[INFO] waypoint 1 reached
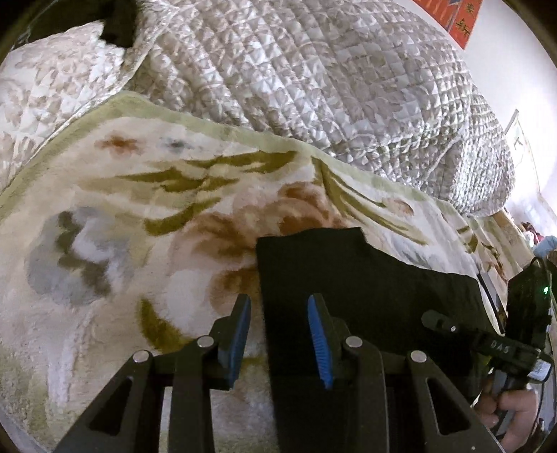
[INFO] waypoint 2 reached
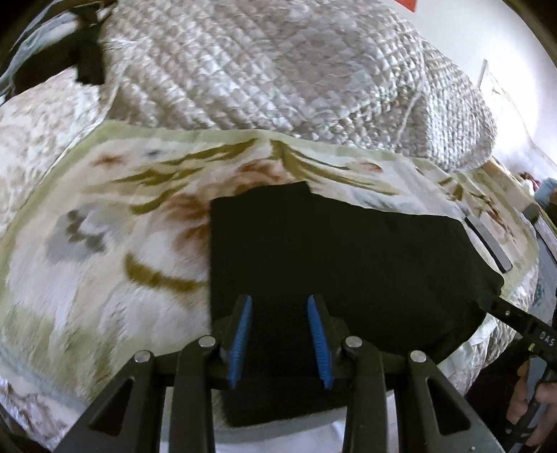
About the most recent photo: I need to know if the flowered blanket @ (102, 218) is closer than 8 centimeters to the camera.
no
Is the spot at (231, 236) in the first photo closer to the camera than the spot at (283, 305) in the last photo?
no
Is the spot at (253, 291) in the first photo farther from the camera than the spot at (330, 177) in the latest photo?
no
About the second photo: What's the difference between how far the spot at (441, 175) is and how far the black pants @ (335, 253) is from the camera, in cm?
32.7 centimeters
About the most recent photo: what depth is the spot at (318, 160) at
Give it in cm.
40.4 centimeters
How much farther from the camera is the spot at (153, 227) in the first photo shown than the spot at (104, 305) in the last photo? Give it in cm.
4.3 centimeters
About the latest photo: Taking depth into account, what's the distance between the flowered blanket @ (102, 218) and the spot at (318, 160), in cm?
36.5 centimeters
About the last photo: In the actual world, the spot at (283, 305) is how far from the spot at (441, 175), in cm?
64.3 centimeters
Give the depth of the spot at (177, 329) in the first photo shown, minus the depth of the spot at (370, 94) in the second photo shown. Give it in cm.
-33.1 centimeters
